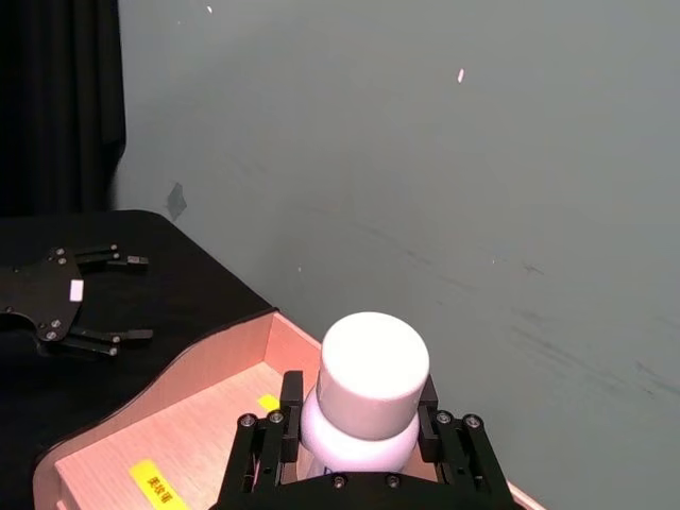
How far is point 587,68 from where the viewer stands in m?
0.329

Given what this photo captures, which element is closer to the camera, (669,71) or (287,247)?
(669,71)

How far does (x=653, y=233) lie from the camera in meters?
0.318

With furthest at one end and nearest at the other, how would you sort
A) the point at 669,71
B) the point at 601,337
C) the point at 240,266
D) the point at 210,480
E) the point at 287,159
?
the point at 240,266 → the point at 287,159 → the point at 601,337 → the point at 669,71 → the point at 210,480

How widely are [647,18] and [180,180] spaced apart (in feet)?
2.259

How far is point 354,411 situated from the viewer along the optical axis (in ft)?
0.403

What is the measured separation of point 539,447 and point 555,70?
0.347 m

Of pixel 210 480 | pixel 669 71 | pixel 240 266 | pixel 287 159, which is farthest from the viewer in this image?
pixel 240 266

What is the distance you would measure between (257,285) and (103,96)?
1.735 feet

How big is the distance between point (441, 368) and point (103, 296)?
43.5 centimetres

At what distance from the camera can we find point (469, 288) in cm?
42.6

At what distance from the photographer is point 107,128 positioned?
0.851 meters

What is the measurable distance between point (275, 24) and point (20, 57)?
0.558 metres

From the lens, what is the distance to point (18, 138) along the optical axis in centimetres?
82.8

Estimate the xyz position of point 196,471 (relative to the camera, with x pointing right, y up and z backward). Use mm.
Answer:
(-92, -142, -272)

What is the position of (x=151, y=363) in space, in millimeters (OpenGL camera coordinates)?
(-205, -120, -460)

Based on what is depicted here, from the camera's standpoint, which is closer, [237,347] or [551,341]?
[237,347]

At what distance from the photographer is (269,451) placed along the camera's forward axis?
0.410ft

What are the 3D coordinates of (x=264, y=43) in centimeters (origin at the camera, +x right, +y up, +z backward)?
(-9.8, 28.7, -56.2)

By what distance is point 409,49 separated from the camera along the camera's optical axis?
1.395ft

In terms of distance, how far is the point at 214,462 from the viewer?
0.281 meters

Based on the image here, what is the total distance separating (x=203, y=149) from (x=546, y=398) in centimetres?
60.6

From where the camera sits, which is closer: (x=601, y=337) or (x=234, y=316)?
(x=601, y=337)
